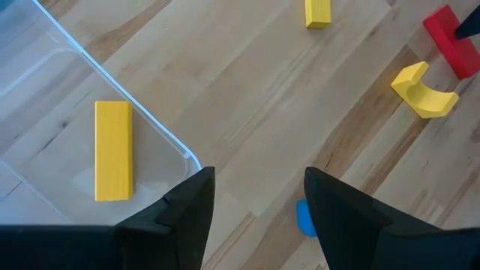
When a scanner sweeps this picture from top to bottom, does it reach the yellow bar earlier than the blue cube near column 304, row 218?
Yes.
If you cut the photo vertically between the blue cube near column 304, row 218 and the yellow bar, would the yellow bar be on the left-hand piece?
Yes.
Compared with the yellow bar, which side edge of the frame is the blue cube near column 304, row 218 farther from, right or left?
Left.
